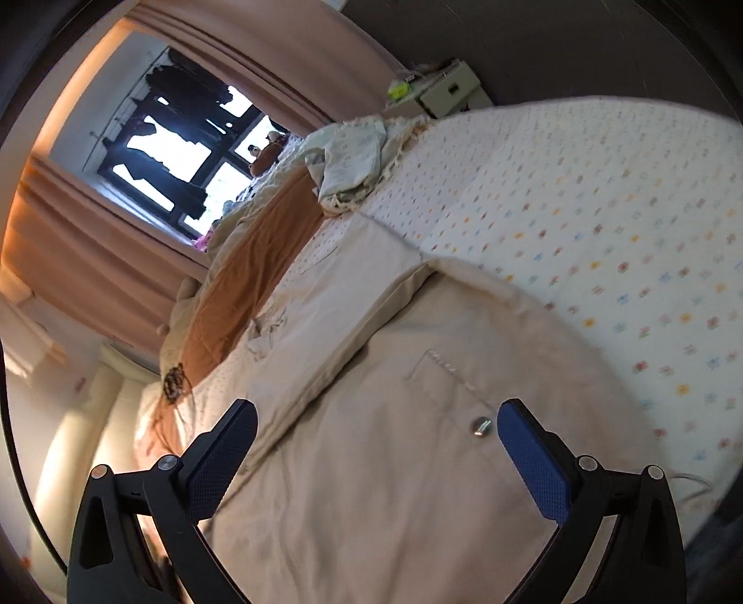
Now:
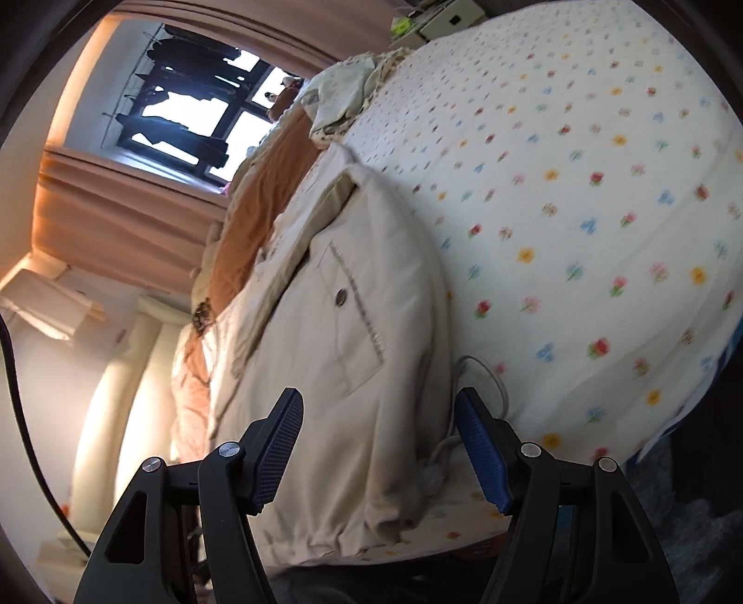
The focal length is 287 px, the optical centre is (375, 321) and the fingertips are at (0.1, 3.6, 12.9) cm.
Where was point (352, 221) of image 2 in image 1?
[452, 327]
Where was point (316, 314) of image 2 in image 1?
[425, 438]
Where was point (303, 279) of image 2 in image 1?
[370, 384]
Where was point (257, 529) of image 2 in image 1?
out of view
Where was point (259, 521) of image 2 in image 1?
out of view
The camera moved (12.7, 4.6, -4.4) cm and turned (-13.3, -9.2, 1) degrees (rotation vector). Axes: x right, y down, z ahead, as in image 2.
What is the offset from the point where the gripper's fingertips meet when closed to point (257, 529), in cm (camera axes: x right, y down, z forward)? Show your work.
Match in image 1: out of view, so can't triangulate
Depth by eye ≈ 18.1 cm
Right of the camera ≈ -10.0 cm
Down from the camera ≈ 17.8 cm
From the fingertips = (right, down, depth) − fingertips = (-10.0, 17.8, 18.1) − (0.1, 3.6, 12.9) = (-10.1, 14.2, 5.2) cm
If I closed now, would that point be between the fingertips? no
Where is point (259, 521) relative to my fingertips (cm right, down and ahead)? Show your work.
Match in image 1: out of view, so can't triangulate
Depth by eye ≈ 17.9 cm
Right of the camera ≈ -9.5 cm
Down from the camera ≈ 16.5 cm
From the fingertips = (right, down, depth) − fingertips = (-9.5, 16.5, 17.9) − (0.1, 3.6, 12.9) = (-9.6, 12.9, 5.0) cm
If I closed now, would that point be between the fingertips? no
